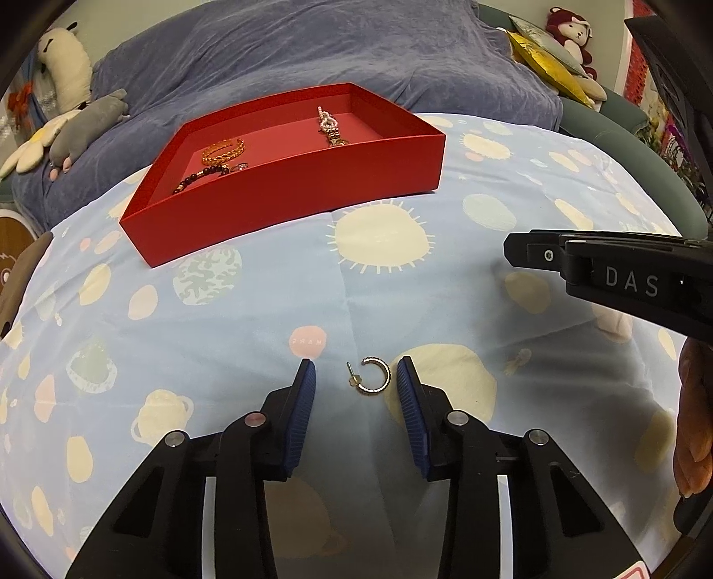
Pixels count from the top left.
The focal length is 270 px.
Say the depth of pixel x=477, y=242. About 17.6 cm
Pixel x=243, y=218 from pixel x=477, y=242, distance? About 16.1 cm
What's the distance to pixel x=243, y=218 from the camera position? About 17.0 cm
